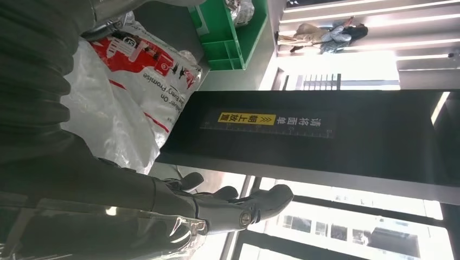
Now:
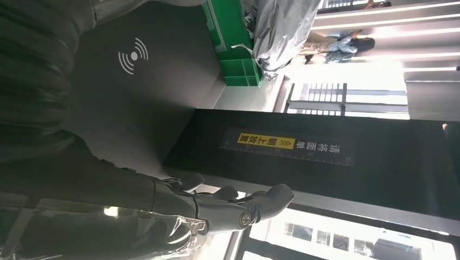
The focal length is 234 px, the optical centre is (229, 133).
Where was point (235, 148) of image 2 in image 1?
[215, 127]
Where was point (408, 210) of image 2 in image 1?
[389, 177]
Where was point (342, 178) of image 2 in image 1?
[322, 150]
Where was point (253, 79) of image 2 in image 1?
[237, 62]
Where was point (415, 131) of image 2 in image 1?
[398, 100]
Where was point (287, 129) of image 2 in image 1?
[268, 105]
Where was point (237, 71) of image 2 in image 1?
[221, 54]
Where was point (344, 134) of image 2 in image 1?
[325, 107]
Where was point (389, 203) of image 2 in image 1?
[370, 172]
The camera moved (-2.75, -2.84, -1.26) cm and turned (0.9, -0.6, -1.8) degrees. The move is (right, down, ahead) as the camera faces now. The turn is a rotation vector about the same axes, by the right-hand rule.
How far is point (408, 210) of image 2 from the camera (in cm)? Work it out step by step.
Match in image 1: (389, 177)
Lens distortion: small
Without the rotation = (389, 177) rotated by (-0.9, 0.6, 1.8) degrees = (392, 186)
Disparity in y = 186 − 210 = -24 px
Pixels from centre = 186 − 133 = 53 px
Depth = (focal length × move down − pixels from centre × move ahead) / disparity = (234 × (-2.84) − 53 × (-1.26)) / (-24) = (-664.56 − (-66.78)) / (-24) = -597.78 / (-24) = 24.9 cm
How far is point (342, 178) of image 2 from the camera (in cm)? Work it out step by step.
Match in image 1: (322, 150)
Lens distortion: small
Without the rotation = (322, 150) rotated by (-0.9, 0.6, 1.8) degrees = (324, 157)
Disparity in y = 157 − 178 = -21 px
Pixels from centre = 157 − 133 = 24 px
Depth = (focal length × move down − pixels from centre × move ahead) / disparity = (234 × (-2.84) − 24 × (-1.26)) / (-21) = (-664.56 − (-30.24)) / (-21) = -634.32 / (-21) = 30.2 cm
